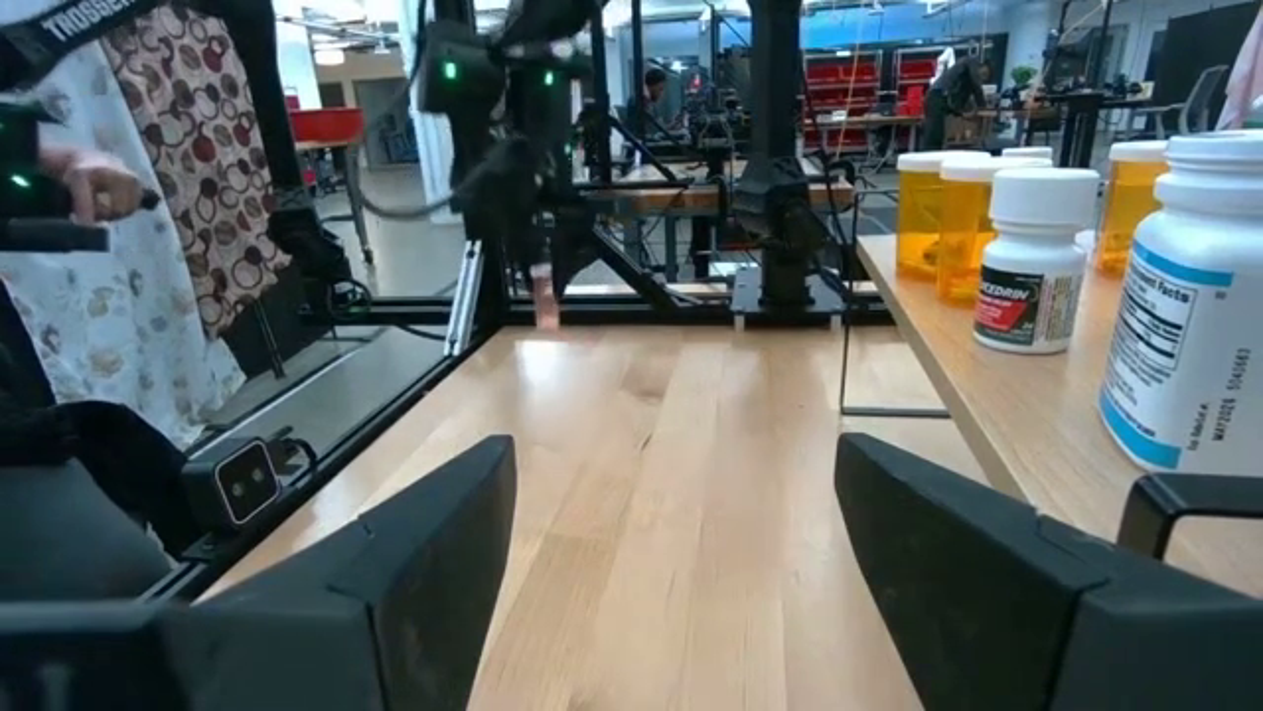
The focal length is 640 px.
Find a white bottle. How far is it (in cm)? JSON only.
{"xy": [1040, 196], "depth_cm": 22.8}
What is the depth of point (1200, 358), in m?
0.153
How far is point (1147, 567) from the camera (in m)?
0.064
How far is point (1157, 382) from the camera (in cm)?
16.3
